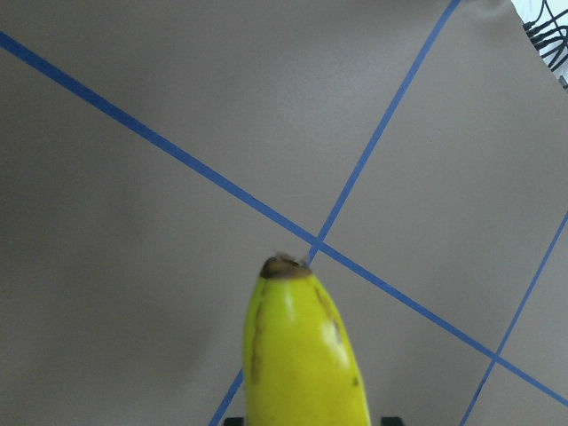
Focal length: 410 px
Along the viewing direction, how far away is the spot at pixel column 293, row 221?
about 45.0 centimetres

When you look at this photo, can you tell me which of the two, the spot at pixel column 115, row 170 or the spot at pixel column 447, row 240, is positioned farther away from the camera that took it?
the spot at pixel column 447, row 240

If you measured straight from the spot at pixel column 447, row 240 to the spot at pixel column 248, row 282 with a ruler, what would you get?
about 28.8 centimetres

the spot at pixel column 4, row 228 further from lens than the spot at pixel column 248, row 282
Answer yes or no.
no

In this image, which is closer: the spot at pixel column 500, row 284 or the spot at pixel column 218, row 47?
the spot at pixel column 218, row 47

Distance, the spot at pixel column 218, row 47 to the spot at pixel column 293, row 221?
about 19.0 centimetres

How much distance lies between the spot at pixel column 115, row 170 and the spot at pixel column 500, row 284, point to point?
about 55.9 centimetres

